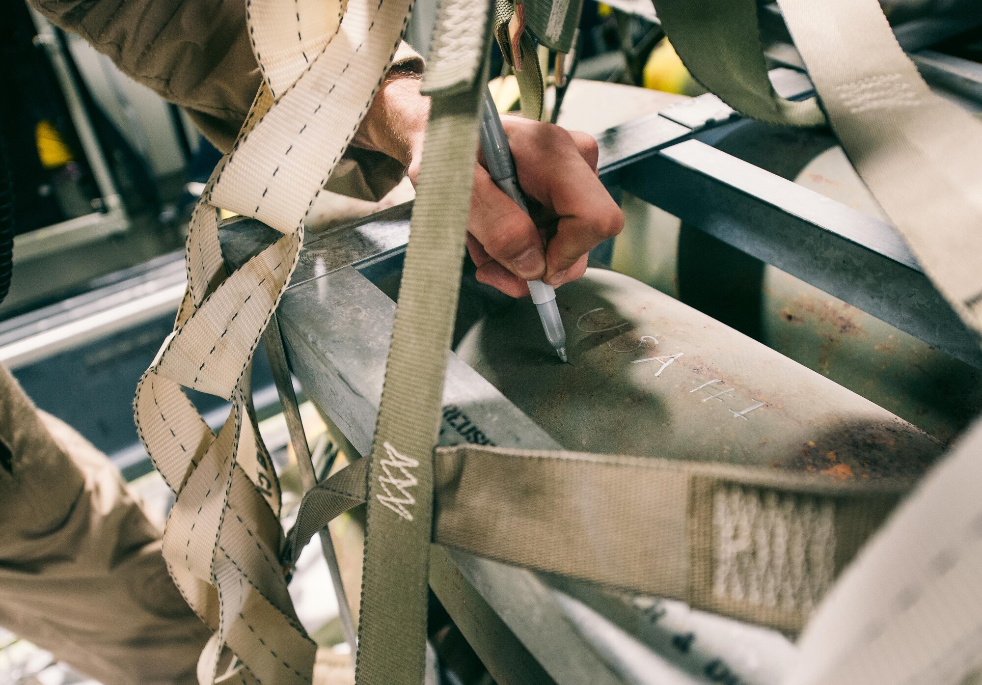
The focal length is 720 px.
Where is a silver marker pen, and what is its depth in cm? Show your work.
Location: (513, 190)
Opposite edges: (484, 90), (562, 359)
Size in pixels = sqrt((562 - 484)^2 + (359 - 90)^2) = 280 px
Actual size ≈ 12.5 cm
Depth = focal length * actual size / size in pixels = 720 * 12.5 / 280 = 32.1 cm
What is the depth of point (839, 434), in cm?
27.7
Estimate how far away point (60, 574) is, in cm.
48.7
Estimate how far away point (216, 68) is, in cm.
42.1
